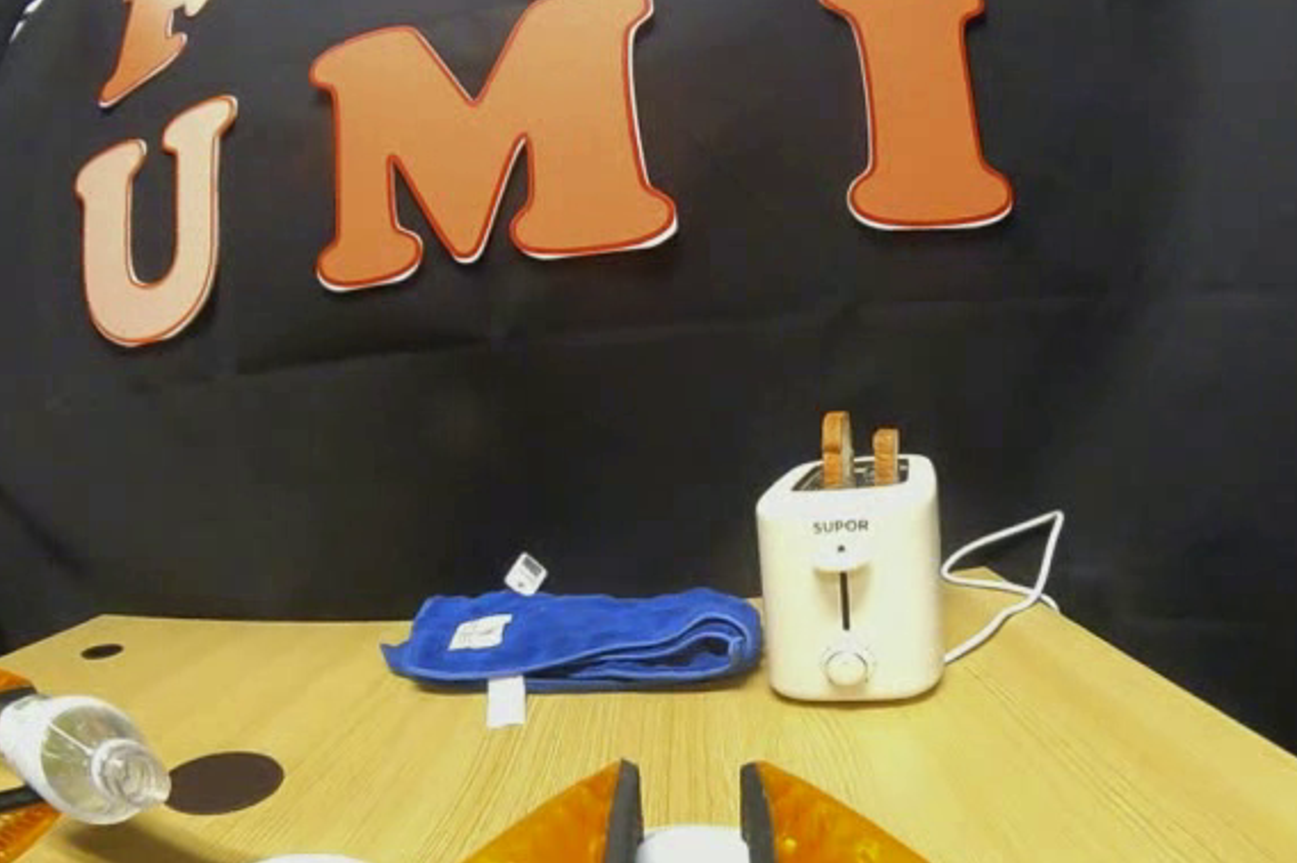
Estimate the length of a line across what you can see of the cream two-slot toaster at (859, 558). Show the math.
Physical size ≈ 11.4 cm
Edge pixels: (759, 564), (939, 554)
Size in the image = √((939 − 759)² + (564 − 554)²) = 180 px
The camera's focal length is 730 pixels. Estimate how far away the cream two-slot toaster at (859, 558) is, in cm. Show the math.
Distance from the camera = focal length × physical size / size in the image = 730 × 11.4 / 180 = 46.2 cm
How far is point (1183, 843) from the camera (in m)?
0.225
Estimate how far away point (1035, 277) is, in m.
0.571
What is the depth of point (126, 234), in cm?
68.1
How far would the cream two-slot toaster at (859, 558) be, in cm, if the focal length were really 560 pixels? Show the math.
Distance from the camera = focal length × physical size / size in the image = 560 × 11.4 / 180 = 35.5 cm
